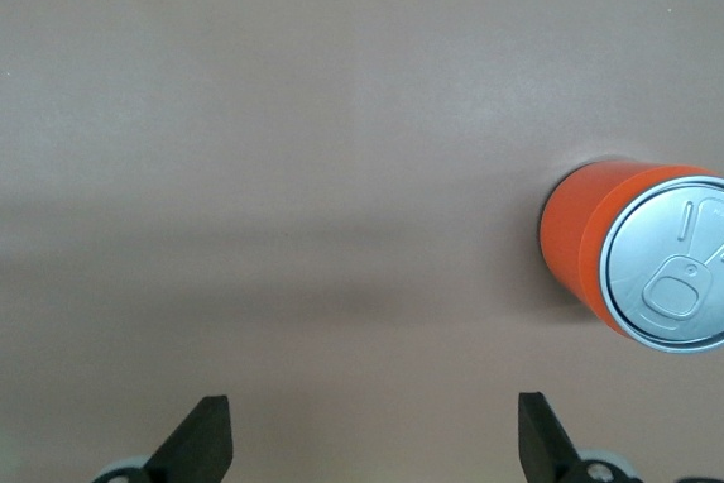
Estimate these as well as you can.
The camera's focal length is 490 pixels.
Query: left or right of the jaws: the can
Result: That's right.
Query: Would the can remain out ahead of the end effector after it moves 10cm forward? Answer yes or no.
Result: Yes.
